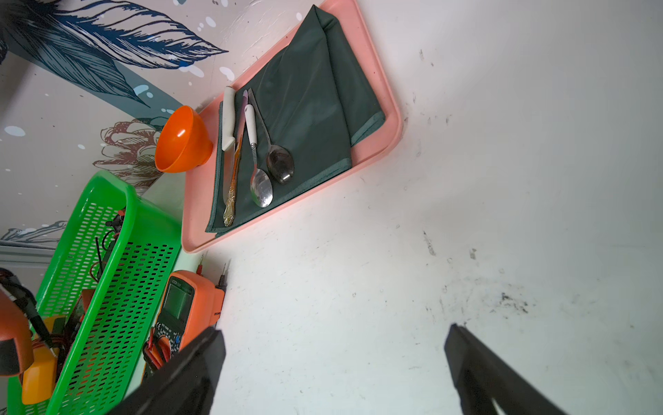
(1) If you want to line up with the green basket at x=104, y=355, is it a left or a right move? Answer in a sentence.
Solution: The green basket lies to the gripper's left.
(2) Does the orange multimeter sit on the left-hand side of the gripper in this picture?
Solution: Yes.
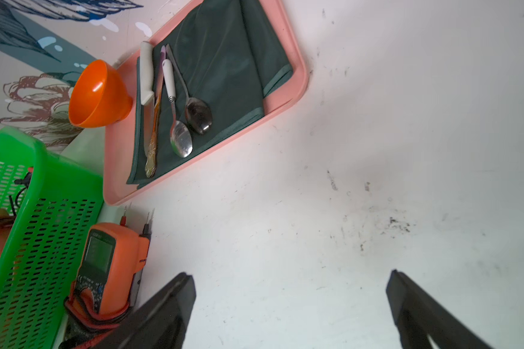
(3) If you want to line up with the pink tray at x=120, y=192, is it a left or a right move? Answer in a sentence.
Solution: The pink tray lies to the gripper's left.
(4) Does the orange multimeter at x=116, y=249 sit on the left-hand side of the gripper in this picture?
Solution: Yes.
